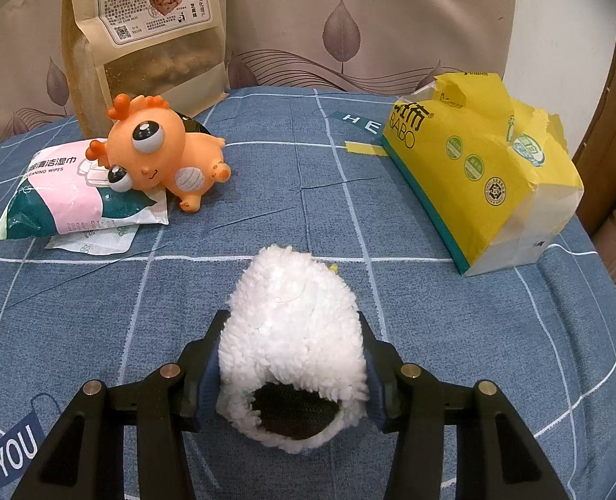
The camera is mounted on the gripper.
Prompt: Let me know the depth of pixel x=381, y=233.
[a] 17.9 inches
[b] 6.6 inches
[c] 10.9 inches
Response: b

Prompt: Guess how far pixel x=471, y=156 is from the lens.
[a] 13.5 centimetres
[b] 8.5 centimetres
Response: a

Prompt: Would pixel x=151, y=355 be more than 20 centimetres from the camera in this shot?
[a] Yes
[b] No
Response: b

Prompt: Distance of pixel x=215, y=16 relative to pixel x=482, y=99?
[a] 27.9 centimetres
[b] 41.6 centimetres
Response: a

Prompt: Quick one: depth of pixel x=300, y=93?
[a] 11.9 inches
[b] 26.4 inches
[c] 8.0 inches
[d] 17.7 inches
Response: a

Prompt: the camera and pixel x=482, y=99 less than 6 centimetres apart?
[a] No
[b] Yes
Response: a

